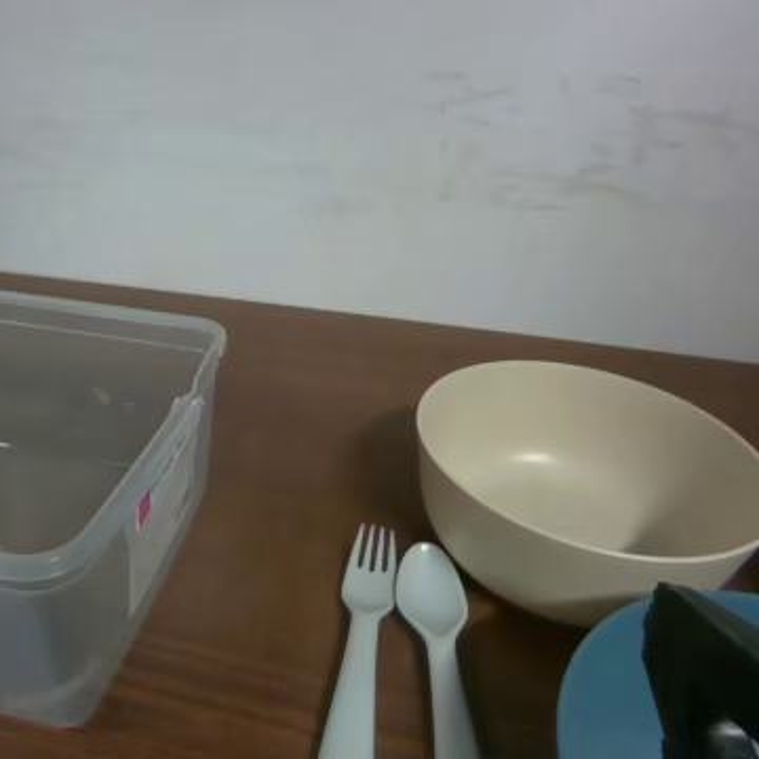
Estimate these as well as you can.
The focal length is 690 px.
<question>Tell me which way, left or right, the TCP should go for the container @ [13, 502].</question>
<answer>Hmm, left.</answer>
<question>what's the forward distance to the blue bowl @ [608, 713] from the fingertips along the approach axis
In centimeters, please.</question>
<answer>8.9 centimeters from the fingertips.</answer>
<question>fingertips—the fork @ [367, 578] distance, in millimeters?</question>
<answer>Close to 246 millimeters.</answer>
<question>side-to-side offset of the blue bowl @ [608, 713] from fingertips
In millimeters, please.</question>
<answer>About 109 millimeters to the right.</answer>
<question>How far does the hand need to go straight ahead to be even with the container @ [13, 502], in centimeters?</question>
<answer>24.0 centimeters in the pointing direction.</answer>
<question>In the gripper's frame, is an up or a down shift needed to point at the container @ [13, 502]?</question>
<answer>Move the gripper down.</answer>
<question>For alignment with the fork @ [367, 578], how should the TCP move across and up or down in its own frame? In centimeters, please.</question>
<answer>It's 4.1 centimeters to the right and 15.4 centimeters down.</answer>
